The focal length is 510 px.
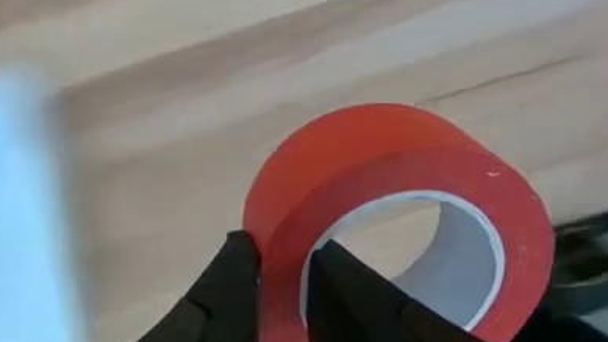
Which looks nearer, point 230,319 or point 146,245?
point 230,319

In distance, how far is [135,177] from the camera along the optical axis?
0.28 metres

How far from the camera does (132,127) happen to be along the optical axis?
0.27 m

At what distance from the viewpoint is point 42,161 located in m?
0.26

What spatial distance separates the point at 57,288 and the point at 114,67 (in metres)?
0.14

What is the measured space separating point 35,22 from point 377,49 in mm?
179

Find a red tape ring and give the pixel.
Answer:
(399,211)

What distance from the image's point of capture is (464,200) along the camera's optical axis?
106 mm

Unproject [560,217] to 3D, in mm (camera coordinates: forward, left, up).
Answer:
(352, -163, -30)

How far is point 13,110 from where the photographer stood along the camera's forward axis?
248 millimetres

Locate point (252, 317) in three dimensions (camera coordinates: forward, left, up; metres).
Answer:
(0.071, 0.007, -0.021)

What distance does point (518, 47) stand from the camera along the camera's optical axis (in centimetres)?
29.9

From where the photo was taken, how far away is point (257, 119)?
0.28 m

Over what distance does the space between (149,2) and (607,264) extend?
0.30m

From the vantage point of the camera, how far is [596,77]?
1.039 feet

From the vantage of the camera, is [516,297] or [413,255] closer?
[516,297]

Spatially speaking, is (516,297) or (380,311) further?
(516,297)

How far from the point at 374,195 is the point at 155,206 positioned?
214mm
